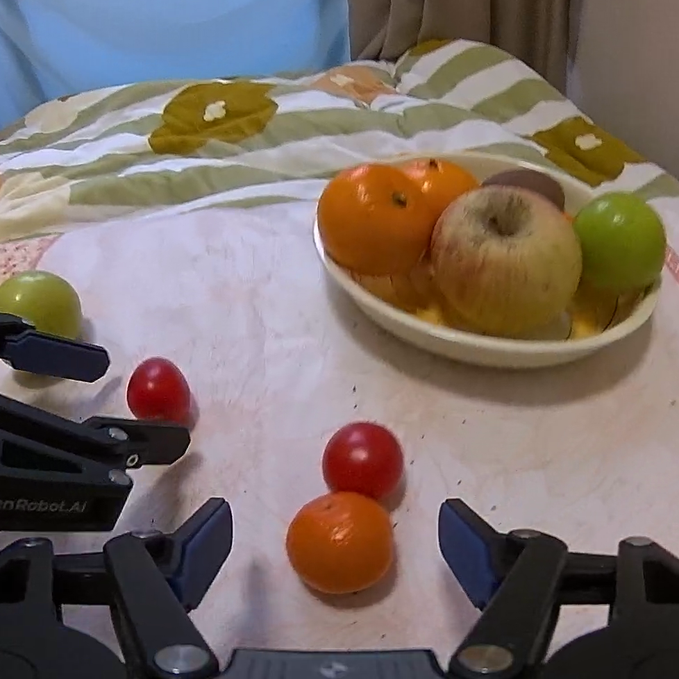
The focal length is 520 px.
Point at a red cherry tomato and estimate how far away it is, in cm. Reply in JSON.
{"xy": [364, 458], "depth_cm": 19.0}
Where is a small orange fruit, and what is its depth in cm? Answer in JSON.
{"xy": [341, 537], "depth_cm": 16.4}
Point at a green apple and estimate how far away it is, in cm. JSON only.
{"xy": [622, 236], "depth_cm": 21.5}
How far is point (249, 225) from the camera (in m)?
0.338
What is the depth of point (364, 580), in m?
0.164
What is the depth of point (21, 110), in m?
1.220
